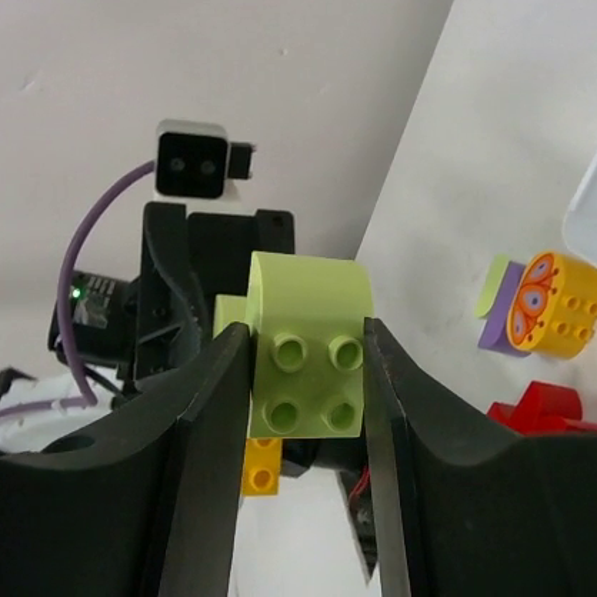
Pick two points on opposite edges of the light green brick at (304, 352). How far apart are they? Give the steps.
Real size: about 4.7 cm
Opposite edges: (296, 437), (314, 257)
Size in pixels = sqrt((314 - 296)^2 + (437 - 257)^2) = 181 px
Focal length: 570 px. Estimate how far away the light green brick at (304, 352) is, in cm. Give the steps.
Distance from the camera = focal length * real size / size in pixels = 570 * 4.7 / 181 = 14.8 cm
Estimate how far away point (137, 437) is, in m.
0.076
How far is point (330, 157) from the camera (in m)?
0.768
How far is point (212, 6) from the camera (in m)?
0.664
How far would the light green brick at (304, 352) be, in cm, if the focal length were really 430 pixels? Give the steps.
Distance from the camera = focal length * real size / size in pixels = 430 * 4.7 / 181 = 11.2 cm
